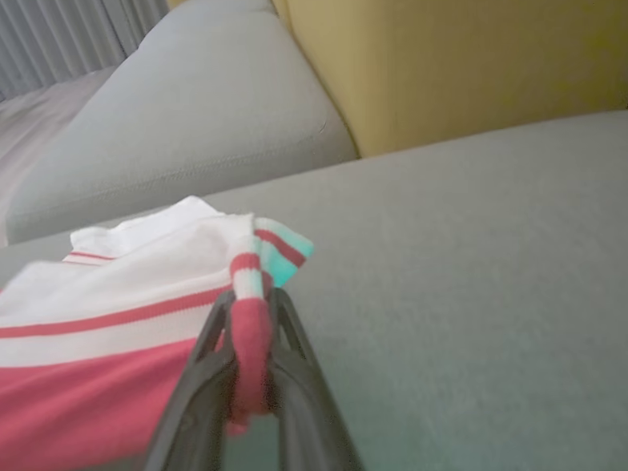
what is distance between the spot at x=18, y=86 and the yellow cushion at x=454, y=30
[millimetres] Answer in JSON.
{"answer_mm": 4092}
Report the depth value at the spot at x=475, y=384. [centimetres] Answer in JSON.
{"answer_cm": 18.7}
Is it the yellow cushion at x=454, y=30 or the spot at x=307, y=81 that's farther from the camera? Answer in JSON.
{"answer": "spot at x=307, y=81"}
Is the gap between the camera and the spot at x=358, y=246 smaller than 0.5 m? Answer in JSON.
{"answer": true}
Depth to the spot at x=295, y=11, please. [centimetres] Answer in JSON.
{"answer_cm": 106.7}
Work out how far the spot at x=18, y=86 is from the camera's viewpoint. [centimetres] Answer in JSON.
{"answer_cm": 322.9}
